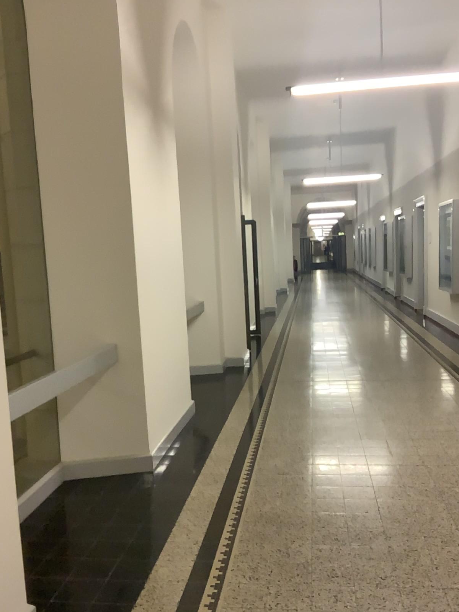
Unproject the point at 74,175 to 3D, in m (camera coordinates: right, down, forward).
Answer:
(-1.08, -0.91, 4.29)

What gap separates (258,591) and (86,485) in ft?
5.79

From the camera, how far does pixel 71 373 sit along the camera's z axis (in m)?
3.65

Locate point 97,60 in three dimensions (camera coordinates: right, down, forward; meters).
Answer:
(-0.91, -1.69, 4.24)

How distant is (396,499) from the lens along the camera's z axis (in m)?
3.75

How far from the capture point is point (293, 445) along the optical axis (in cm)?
484

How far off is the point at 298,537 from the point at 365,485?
840mm

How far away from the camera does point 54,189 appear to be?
428 cm

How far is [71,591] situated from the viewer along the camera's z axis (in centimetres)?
290

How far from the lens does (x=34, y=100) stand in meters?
4.24

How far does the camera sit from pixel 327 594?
2.77 metres

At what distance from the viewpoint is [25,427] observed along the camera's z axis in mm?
4263

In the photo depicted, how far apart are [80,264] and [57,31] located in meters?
1.58

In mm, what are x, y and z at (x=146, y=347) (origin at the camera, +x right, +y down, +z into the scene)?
(-635, 320, 4707)

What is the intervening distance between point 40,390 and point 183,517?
1.14m

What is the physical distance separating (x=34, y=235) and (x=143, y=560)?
2358 millimetres

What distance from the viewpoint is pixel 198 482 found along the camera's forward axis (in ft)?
13.7
